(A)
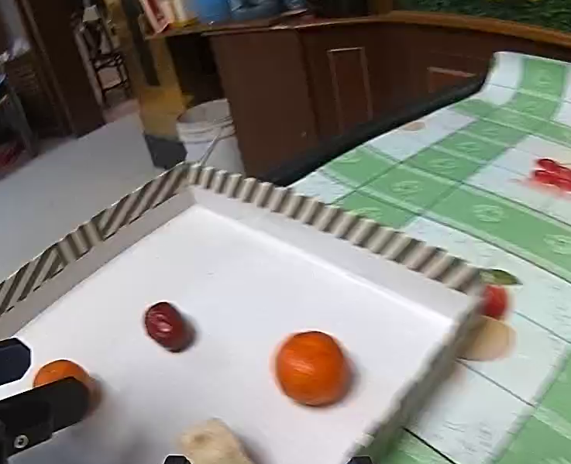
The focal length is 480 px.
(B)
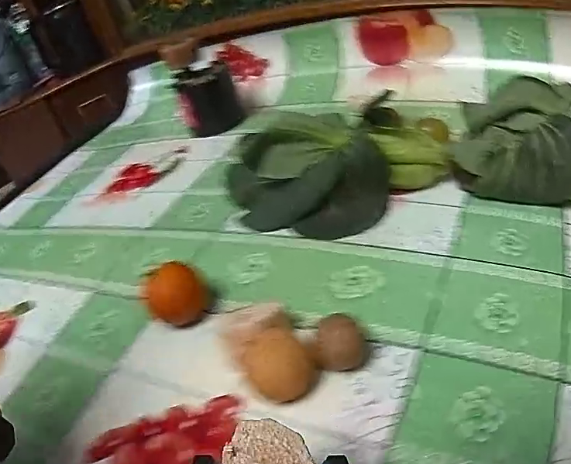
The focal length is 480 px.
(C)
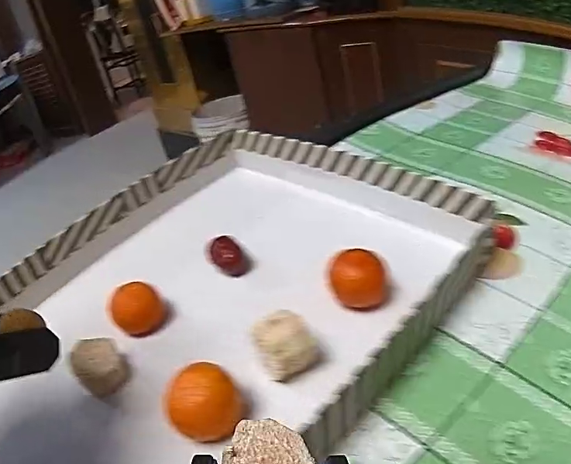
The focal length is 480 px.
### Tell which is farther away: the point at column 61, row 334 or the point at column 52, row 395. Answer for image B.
point at column 61, row 334

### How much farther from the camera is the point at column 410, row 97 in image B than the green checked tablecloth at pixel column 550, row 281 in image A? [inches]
6.0

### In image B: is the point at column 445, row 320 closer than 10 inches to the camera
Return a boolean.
True

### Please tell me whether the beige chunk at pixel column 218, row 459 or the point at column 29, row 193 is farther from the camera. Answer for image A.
point at column 29, row 193

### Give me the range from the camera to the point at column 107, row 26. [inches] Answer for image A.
154.9

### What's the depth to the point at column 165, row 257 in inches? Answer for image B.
11.2

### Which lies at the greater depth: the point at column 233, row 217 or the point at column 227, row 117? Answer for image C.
point at column 227, row 117

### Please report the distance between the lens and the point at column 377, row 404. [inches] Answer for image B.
6.6

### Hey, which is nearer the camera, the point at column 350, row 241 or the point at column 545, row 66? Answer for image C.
point at column 350, row 241

